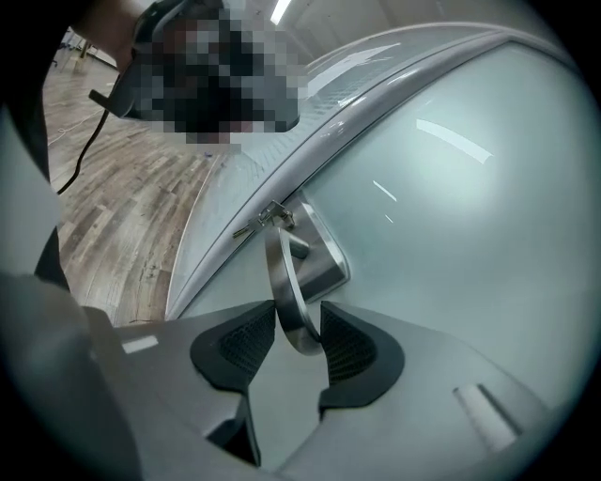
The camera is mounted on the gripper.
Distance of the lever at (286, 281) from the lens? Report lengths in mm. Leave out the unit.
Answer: 97
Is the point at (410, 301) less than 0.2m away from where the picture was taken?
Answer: Yep.
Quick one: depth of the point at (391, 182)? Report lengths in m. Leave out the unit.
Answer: 0.142
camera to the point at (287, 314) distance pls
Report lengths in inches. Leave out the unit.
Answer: 3.7
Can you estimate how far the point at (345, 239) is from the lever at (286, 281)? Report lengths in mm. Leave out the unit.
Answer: 89
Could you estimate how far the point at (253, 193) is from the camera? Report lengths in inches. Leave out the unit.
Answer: 9.8
